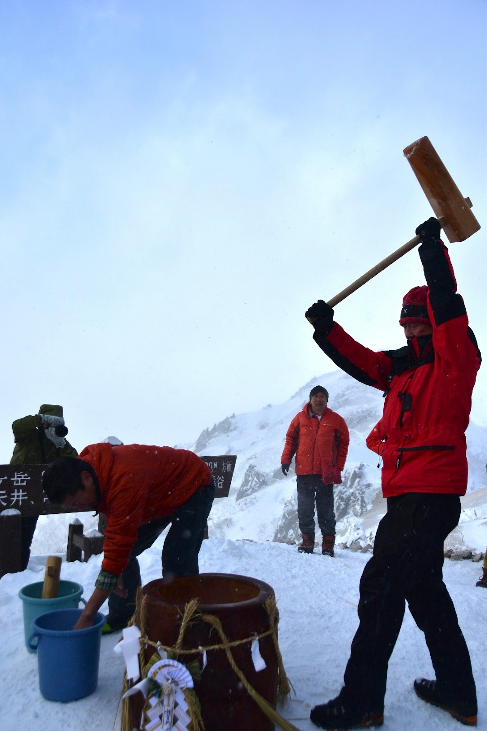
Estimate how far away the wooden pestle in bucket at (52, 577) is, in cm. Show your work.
Opposite edges: (54, 555), (49, 598)
Physical size ≈ 25.9 cm
Size in pixels = √((54 − 49)² + (598 − 555)²) = 43 px
Focal length ≈ 480 px
Depth = focal length × physical size ÷ size in pixels = 480 × 25.9 ÷ 43 = 289.1 cm
